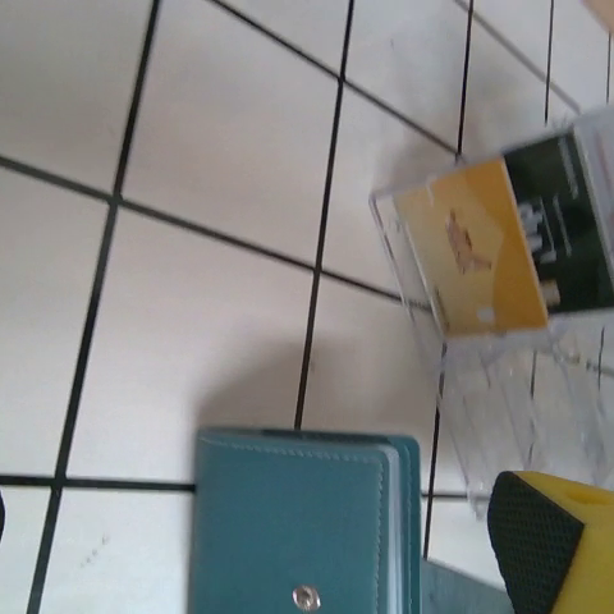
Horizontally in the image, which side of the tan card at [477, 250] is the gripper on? left
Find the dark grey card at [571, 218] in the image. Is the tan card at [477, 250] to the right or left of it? left
